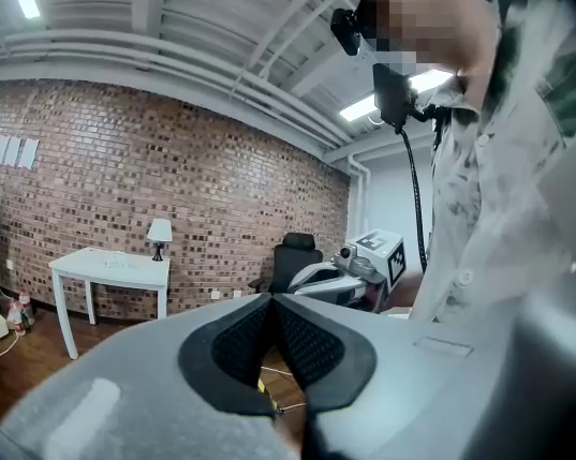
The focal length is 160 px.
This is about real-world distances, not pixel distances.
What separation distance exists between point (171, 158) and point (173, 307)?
1431mm

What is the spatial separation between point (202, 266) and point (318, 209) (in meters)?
1.704

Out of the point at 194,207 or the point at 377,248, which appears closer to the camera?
the point at 377,248

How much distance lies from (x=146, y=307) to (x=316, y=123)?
8.907 feet

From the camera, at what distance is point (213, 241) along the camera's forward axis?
1.490 metres

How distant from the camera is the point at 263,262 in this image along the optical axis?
6.069ft

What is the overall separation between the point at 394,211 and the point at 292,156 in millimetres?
1642

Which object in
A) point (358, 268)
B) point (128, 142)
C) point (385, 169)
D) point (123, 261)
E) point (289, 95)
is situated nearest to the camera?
point (358, 268)

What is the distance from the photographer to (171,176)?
1188mm

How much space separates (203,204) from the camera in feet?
4.589

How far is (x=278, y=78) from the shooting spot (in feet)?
4.667

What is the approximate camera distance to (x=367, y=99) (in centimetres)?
107.4

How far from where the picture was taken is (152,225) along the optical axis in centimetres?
104.2

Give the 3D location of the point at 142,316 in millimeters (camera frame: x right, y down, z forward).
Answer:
(-1324, 852, 1069)

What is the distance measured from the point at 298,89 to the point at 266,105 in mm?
410

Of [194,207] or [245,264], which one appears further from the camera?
[245,264]

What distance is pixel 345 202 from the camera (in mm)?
2803

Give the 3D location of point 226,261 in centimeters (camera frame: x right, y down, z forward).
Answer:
(-62.3, 32.8, 158.3)

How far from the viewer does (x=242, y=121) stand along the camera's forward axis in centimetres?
155.2

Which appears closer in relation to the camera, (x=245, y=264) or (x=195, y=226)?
(x=195, y=226)

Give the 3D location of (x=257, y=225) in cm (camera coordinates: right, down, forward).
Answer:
(-33.3, -4.7, 177.7)

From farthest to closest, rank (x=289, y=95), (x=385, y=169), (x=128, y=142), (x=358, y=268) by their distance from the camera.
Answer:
(x=385, y=169) > (x=289, y=95) > (x=128, y=142) > (x=358, y=268)

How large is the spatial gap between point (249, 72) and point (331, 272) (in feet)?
5.998
